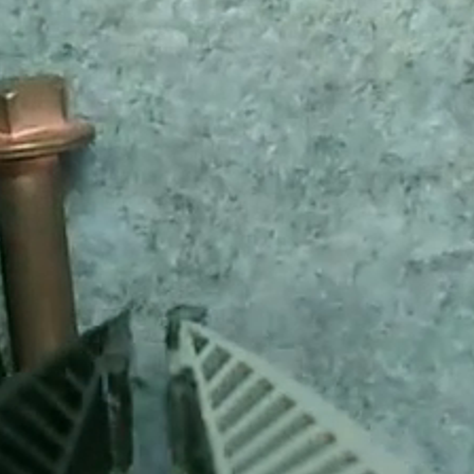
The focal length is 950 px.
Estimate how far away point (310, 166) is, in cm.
14.7
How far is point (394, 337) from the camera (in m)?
0.15
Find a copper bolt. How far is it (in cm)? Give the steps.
Position in the image: (20, 128)
Edges: (1, 79), (76, 313)
Apparent size = sqrt((76 - 1)^2 + (313 - 79)^2) = 246 px
Real size ≈ 3.5 cm
Depth = focal length * real size / apparent size = 950 * 3.5 / 246 = 13.5 cm
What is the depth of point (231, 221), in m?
0.15
